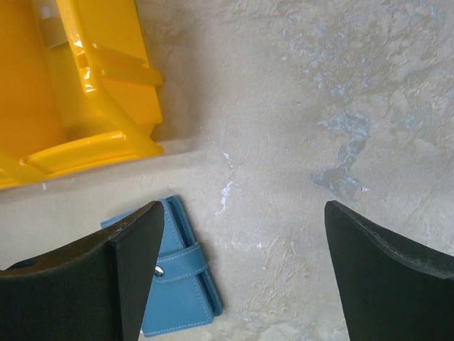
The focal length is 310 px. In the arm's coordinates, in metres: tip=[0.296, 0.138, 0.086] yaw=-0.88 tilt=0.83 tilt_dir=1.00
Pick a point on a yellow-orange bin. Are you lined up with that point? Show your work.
Yellow-orange bin: pixel (50, 106)
Spot straight below the gripper: (278, 185)
Offset right in the image: about -0.194 m
Offset up in the image: about 0.060 m
Image right, in the arm's axes = (cos(yaw), sin(yaw)) = (cos(-0.88), sin(-0.88)) = (0.637, -0.771)
Image up, in the arm's axes = (-sin(yaw), cos(yaw)) = (0.771, 0.637)
Move = offset right * image right + offset up * image up = -0.194 * (0.637, -0.771) + 0.060 * (0.771, 0.637) = (-0.077, 0.188) m
New position = tip + move = (0.296, 0.138) + (-0.077, 0.188) = (0.219, 0.326) m
Length of the move = sqrt((-0.077)^2 + 0.188^2) = 0.203 m
Lined up (within 0.02 m)? 0.203 >= 0.02, so no
